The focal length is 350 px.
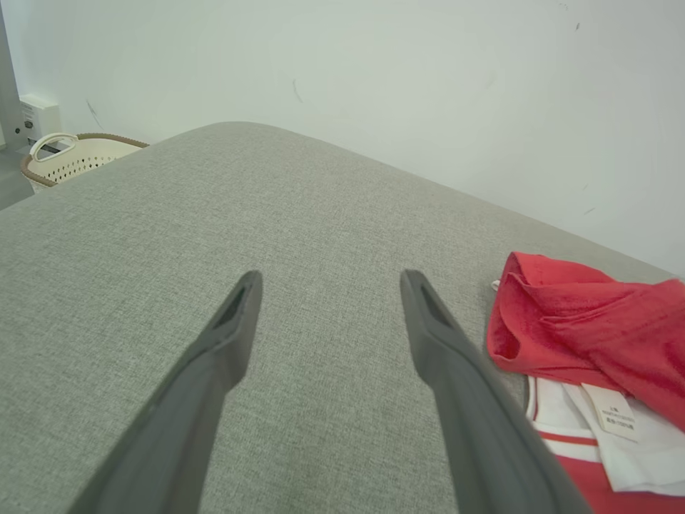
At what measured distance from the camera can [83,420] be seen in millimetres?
147

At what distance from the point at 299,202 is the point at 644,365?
0.261 meters

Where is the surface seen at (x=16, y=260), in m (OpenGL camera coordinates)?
(-0.198, -0.003, -0.194)

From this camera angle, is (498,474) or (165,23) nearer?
(498,474)

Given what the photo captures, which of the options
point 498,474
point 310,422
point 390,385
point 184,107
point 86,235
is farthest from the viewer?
point 184,107

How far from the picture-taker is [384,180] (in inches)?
15.63

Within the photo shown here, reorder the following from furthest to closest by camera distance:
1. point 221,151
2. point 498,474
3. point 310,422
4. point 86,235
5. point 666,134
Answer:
point 666,134 > point 221,151 > point 86,235 > point 310,422 > point 498,474

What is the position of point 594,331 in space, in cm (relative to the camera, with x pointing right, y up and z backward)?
(15.0, -4.5, -21.3)

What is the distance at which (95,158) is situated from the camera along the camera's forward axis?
69.2 cm

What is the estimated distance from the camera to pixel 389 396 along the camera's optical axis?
18.9cm

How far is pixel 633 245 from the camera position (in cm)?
61.9

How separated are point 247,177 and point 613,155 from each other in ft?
1.895

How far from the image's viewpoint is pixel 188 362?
0.075m

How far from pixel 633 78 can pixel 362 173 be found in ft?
1.470

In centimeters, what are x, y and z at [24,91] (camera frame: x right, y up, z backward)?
(-71.2, 37.2, -70.0)

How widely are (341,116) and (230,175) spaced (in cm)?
35.3

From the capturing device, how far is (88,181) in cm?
27.5

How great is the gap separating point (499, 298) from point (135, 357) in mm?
222

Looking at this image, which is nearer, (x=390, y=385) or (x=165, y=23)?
(x=390, y=385)

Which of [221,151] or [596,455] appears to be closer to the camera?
[596,455]

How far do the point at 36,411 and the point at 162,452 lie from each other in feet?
0.455

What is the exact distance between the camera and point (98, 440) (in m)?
0.143

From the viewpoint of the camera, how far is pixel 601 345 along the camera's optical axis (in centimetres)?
21.1
